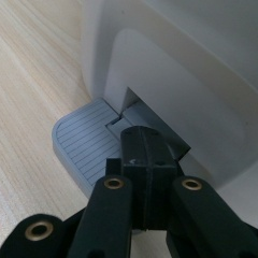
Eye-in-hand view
Distance (the point at <142, 153>, the grey ribbed pedal located at <80, 142>): 44 millimeters
the point at <189, 200> camera range: 62 millimeters
the point at <189, 200> to the point at <76, 15> dist: 178 millimeters
estimated depth of the grey ribbed pedal located at <80, 142>: 113 millimeters
spatial distance the point at <159, 28> to the point at <30, 71>: 99 millimeters
